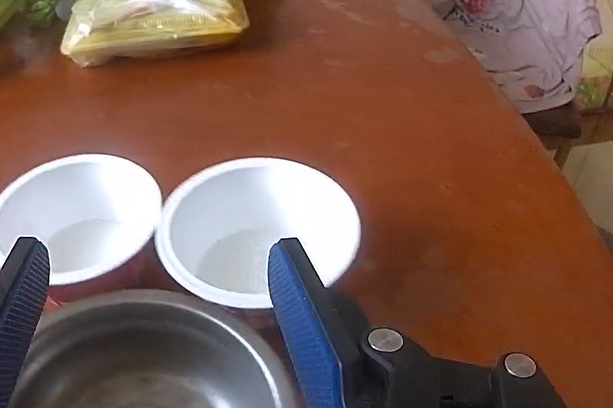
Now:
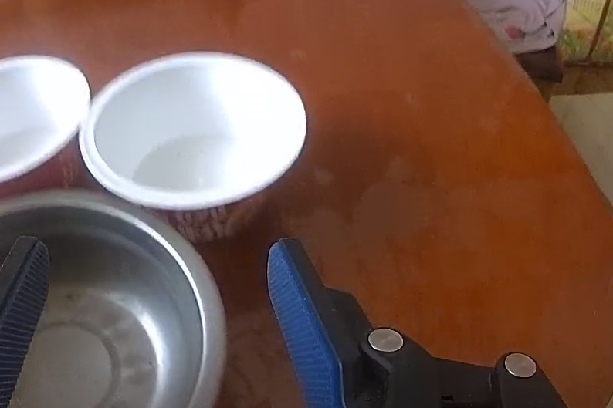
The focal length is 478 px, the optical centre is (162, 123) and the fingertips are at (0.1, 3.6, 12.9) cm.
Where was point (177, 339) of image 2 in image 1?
out of view
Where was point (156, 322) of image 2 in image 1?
[227, 402]
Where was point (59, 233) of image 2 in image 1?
[137, 326]
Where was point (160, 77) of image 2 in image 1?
[223, 179]
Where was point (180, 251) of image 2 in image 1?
[247, 338]
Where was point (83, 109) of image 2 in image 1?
[156, 213]
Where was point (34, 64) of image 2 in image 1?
[100, 161]
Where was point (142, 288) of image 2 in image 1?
[214, 374]
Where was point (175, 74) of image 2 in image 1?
[236, 176]
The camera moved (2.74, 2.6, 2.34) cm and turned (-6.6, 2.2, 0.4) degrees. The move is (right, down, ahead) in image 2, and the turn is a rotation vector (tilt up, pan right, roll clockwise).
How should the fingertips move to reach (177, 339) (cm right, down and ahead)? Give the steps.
Same point in image 1: out of view, so can't triangulate
Estimated depth ≈ 18.2 cm
Right of the camera ≈ 0.6 cm
Down from the camera ≈ 8.9 cm
Offset = (right, down, depth) - fingertips = (0.6, 8.9, 18.2) - (0.1, 3.6, 12.9) = (0.5, 5.3, 5.3) cm
Would closing now pinch that exact spot? no
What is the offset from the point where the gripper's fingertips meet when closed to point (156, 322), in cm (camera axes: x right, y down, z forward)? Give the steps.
Same point in image 1: (227, 402)
Lens distortion: too large to triangulate
Estimated depth ≈ 19.6 cm
Right of the camera ≈ -0.3 cm
Down from the camera ≈ 8.7 cm
Offset = (right, down, depth) - fingertips = (-0.3, 8.7, 19.6) - (0.1, 3.6, 12.9) = (-0.4, 5.1, 6.7) cm
Would closing now pinch that exact spot? no
